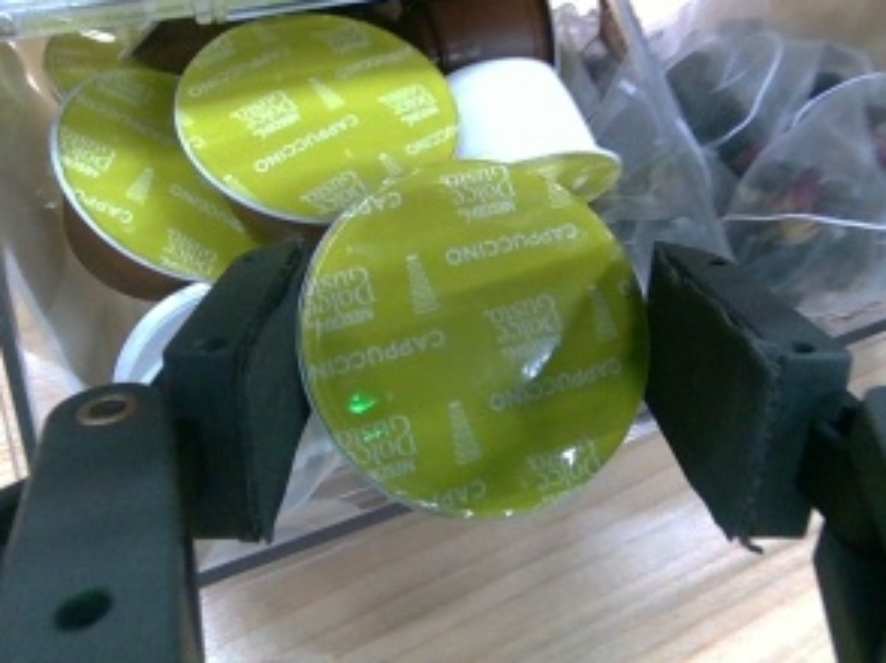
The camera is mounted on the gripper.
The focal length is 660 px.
If the image is revealed gradually from the bottom up, which of the lime-green lid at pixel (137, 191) or the round lime-green foil-lidded coffee capsule at pixel (474, 339) appears first?
the round lime-green foil-lidded coffee capsule
If this photo were mirrored horizontally, would the lime-green lid appear to the right or left of the round lime-green foil-lidded coffee capsule at pixel (474, 339)?
right
Pushing the round lime-green foil-lidded coffee capsule at pixel (474, 339) over toward the lime-green lid: left or right, camera view?
left
Is it correct to say that the round lime-green foil-lidded coffee capsule at pixel (474, 339) sits farther from the camera than the lime-green lid?
no
